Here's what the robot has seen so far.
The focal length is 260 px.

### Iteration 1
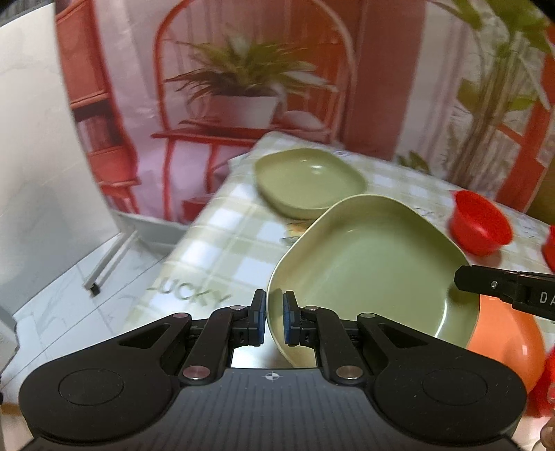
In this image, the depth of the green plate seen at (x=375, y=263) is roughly 17.8 centimeters.

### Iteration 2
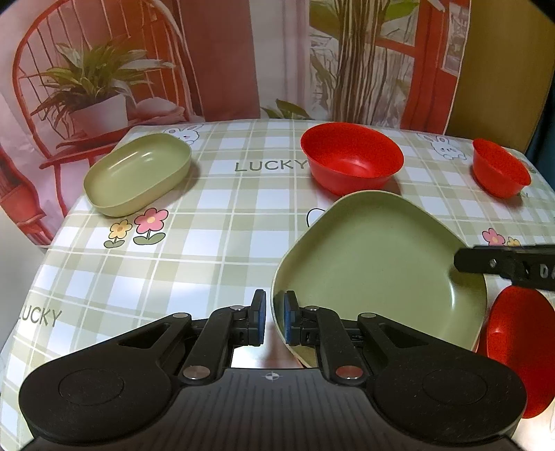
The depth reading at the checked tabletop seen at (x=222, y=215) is 26.4 centimeters.
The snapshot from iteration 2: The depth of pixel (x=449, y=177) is 30.8 centimeters.

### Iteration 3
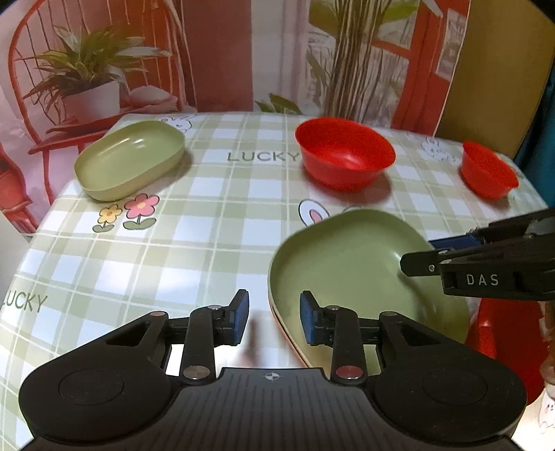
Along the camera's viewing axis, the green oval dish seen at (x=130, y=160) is 30.5 centimeters out.

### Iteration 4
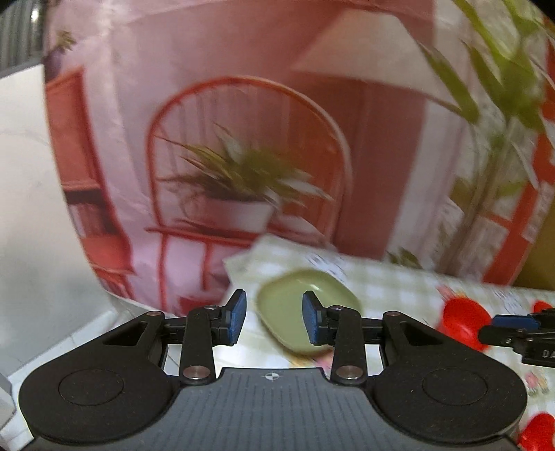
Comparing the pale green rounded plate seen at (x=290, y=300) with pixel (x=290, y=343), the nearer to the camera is pixel (x=290, y=343).
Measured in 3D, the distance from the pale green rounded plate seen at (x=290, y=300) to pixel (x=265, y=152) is 26.3 centimeters.
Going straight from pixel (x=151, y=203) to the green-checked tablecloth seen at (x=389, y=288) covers 54.0 centimeters.
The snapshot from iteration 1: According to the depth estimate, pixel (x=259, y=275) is 27.0 centimeters from the camera.
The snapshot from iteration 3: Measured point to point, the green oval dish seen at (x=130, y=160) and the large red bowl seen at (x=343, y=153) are 28.6 centimeters apart.
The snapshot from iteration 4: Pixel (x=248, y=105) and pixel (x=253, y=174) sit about 13.3 centimeters from each other.
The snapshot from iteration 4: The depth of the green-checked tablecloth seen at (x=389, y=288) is 44.2 centimeters.
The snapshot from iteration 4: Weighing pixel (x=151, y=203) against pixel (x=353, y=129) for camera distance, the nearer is pixel (x=353, y=129).
